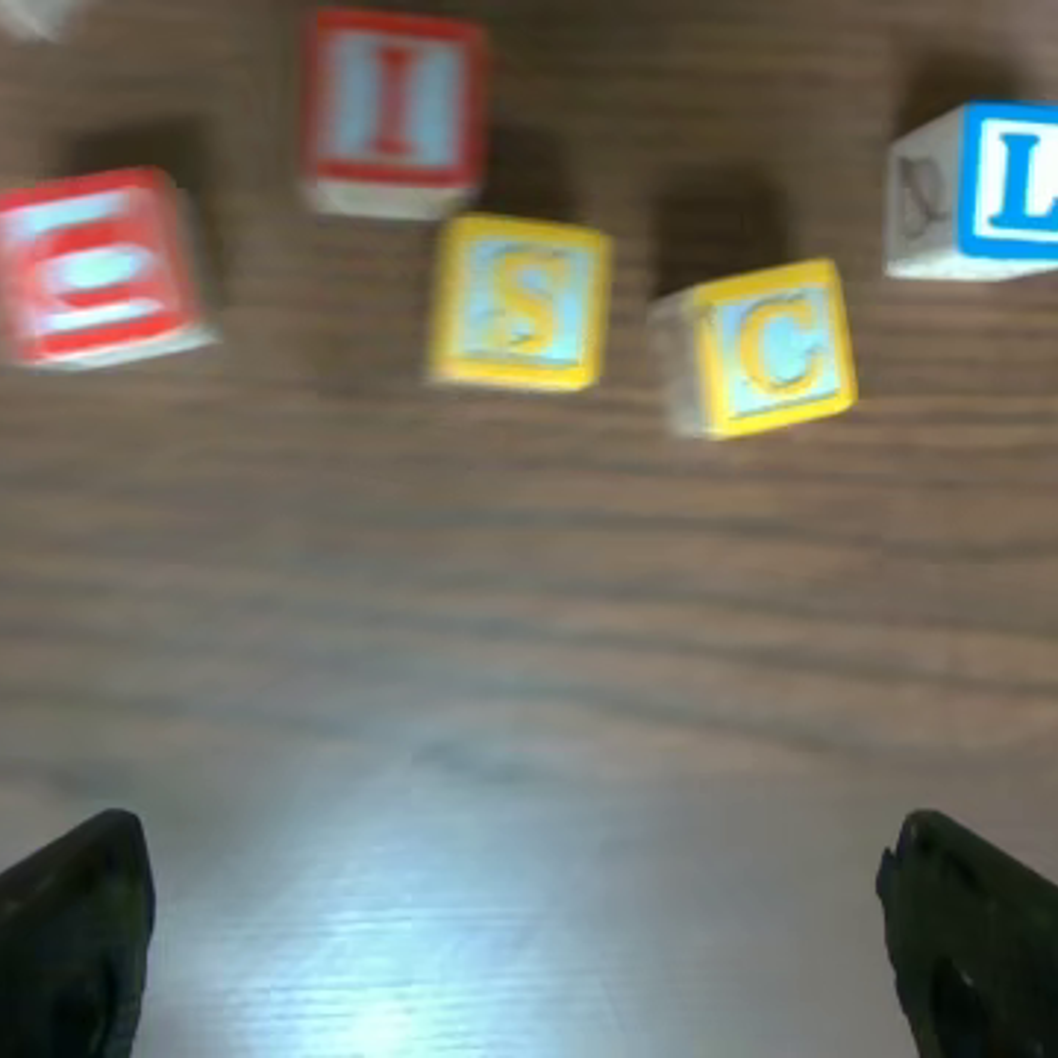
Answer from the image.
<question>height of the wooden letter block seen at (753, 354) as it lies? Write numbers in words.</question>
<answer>three centimetres</answer>
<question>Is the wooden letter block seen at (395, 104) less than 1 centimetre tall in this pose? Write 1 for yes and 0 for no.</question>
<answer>0</answer>
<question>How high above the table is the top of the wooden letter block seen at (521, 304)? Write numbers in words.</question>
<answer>three centimetres</answer>
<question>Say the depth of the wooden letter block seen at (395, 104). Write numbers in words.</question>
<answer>seventeen centimetres</answer>
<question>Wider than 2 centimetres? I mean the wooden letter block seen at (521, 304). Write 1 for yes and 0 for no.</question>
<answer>1</answer>
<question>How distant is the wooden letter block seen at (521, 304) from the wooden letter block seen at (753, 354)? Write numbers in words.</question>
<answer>five centimetres</answer>
